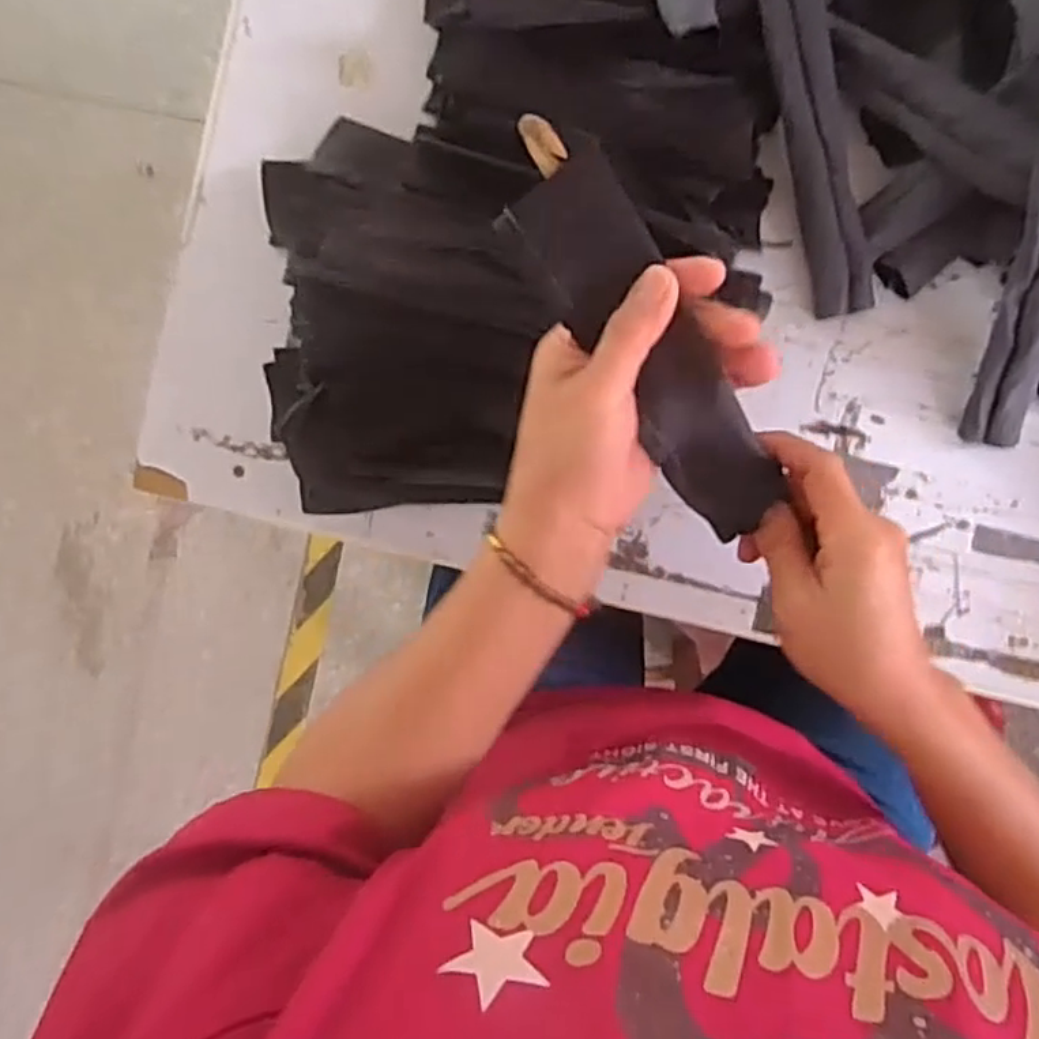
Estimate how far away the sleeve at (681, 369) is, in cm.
38.3
